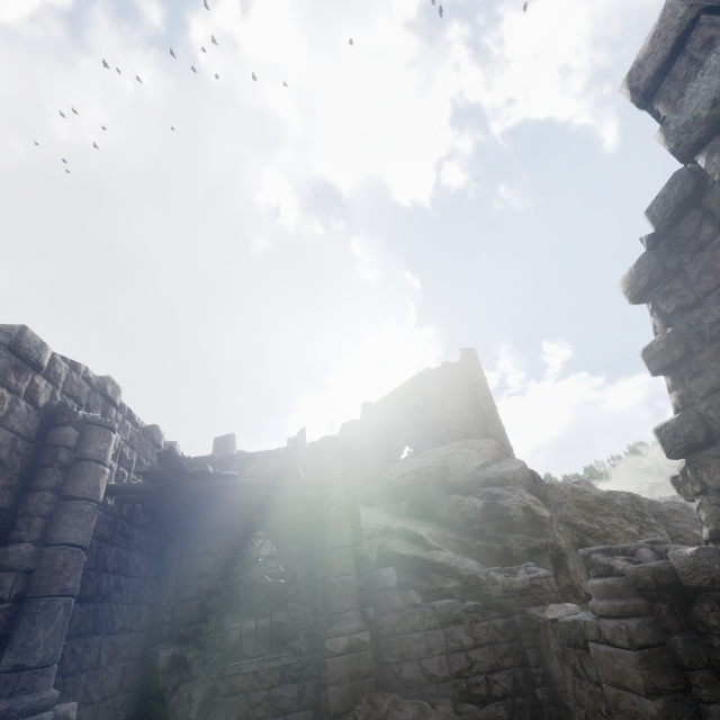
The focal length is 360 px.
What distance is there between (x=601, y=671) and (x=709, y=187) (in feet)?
21.4

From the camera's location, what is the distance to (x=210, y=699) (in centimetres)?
771

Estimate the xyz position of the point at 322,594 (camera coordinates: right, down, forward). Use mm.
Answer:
(-923, 5747, 8820)

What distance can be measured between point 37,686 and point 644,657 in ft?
24.6

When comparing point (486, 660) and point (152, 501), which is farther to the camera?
point (486, 660)

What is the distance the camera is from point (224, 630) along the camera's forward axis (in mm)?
8719

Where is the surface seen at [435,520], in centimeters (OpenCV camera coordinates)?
(339, 717, 1609)

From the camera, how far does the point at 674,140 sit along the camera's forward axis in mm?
3254

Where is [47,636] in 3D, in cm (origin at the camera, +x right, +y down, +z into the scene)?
(-396, 350, 457)

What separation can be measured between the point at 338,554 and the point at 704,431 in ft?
25.5

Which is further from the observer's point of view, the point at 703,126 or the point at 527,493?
the point at 527,493

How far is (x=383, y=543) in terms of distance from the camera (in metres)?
12.7

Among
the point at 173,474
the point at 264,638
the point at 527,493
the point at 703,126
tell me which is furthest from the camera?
the point at 527,493

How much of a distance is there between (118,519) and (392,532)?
9.29 meters

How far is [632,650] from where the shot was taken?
459 cm

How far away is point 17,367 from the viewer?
5.09 m

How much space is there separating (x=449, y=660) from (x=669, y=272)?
9.20 metres

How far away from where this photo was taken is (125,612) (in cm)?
727

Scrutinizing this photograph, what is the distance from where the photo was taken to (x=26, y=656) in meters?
4.35

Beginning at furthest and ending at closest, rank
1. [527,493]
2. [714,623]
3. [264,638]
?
1. [527,493]
2. [264,638]
3. [714,623]

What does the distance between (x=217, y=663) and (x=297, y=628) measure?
1913 millimetres

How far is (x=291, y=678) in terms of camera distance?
8.09m
